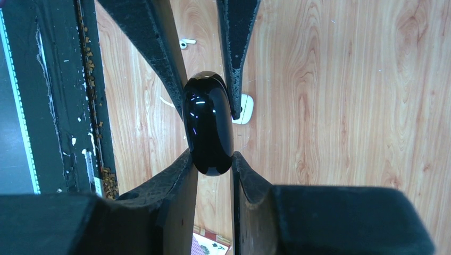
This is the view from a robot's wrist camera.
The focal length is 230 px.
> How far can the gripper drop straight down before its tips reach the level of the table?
around 0.28 m
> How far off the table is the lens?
around 0.42 m
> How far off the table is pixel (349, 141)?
around 0.00 m
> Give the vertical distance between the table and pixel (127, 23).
around 0.32 m
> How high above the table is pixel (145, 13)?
around 0.33 m
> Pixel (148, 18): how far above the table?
around 0.32 m
